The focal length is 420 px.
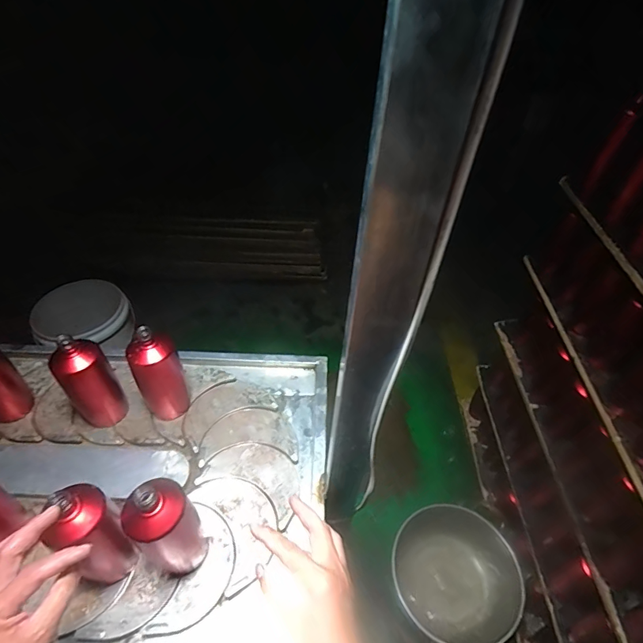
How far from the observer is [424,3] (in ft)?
0.711

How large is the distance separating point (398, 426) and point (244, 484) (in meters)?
0.929

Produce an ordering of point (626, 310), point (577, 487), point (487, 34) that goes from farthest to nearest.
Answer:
point (577, 487) → point (626, 310) → point (487, 34)

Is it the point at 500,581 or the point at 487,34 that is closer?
the point at 487,34

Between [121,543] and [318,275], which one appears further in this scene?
[318,275]

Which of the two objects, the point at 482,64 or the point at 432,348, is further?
the point at 432,348

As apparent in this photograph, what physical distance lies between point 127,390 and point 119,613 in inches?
15.80

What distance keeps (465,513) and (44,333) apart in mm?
1420

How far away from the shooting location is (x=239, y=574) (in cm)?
63.9

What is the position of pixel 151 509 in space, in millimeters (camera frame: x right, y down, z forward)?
(-209, 231, 514)

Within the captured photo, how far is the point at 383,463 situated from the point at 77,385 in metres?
1.138

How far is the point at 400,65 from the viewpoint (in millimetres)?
236

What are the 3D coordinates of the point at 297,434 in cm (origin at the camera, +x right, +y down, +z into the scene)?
(-4.6, 21.7, 80.2)

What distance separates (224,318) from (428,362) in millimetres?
933

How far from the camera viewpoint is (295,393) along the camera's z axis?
88.0 cm

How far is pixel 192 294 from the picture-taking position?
1.884m

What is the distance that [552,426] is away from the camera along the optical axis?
3.202ft

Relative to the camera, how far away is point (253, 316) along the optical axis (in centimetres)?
195.8

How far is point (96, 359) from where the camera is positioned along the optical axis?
69.5 centimetres

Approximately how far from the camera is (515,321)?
1.207 metres

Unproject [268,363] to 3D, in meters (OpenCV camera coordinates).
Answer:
(-0.114, 0.092, 0.908)

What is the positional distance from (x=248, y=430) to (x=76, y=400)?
1.011 feet

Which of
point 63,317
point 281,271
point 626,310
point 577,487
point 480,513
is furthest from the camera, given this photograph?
point 281,271
